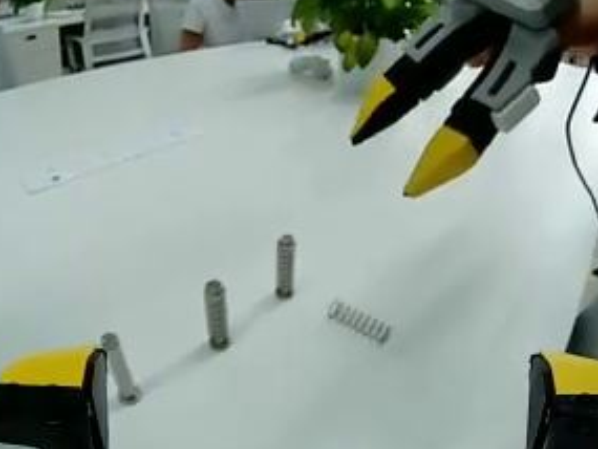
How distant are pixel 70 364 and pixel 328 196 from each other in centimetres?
44.2

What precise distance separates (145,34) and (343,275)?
3100 millimetres

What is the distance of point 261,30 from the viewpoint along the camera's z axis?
153.1 centimetres

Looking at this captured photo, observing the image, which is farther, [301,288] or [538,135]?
[538,135]

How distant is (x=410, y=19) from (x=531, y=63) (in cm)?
64.1

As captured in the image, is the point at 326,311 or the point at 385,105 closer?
the point at 385,105

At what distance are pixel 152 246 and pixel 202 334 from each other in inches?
5.19

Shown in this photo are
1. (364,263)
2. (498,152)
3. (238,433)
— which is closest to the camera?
(238,433)

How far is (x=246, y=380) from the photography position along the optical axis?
0.295 meters

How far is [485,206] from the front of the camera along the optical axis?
50.6 centimetres

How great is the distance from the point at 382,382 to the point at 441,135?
0.172 metres

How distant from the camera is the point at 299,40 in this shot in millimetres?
1349

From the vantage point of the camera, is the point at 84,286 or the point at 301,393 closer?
the point at 301,393

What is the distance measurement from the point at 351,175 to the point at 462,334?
29.3cm

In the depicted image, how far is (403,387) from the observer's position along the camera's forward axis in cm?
29.0

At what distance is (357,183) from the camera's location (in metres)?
0.554

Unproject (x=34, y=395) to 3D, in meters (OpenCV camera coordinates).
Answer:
(-0.058, 0.040, 0.080)

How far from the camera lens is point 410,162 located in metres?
0.614

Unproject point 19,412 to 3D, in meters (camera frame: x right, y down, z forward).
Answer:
(-0.057, 0.041, 0.073)

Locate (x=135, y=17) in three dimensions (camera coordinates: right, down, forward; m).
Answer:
(-1.223, -1.454, 2.825)

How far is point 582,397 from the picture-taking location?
0.263ft

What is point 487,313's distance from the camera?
34.9 centimetres

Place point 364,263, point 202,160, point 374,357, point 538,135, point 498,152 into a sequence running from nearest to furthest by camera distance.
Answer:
point 374,357
point 364,263
point 202,160
point 498,152
point 538,135
